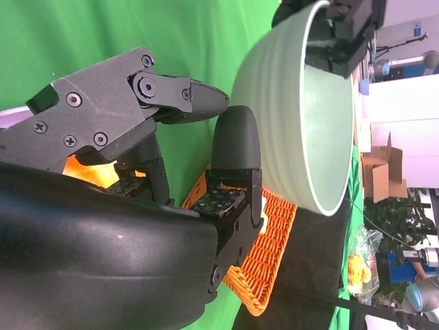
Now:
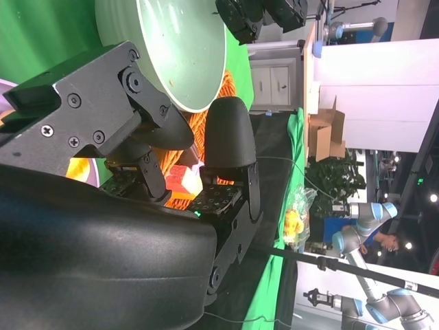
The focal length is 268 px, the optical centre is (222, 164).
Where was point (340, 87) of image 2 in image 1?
[393, 123]
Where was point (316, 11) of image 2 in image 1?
hidden
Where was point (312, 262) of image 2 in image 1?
[388, 319]
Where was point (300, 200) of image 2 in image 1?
[364, 243]
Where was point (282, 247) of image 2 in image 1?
[348, 298]
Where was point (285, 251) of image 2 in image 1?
[352, 302]
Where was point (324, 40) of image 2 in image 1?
[370, 78]
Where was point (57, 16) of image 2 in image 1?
hidden
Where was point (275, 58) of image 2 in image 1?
hidden
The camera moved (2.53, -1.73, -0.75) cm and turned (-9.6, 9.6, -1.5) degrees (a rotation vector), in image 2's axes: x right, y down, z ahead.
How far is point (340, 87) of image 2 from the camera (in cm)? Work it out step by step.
In image 1: (393, 123)
Lens distortion: small
Without the rotation = (393, 123) rotated by (9.6, -9.6, 1.5) degrees = (342, 85)
Shift in x = 342 - 340 = 2 px, too small to triangulate
Depth: about 261.4 cm
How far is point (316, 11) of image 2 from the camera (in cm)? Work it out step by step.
In image 1: hidden, so can't triangulate
Depth: about 244.9 cm
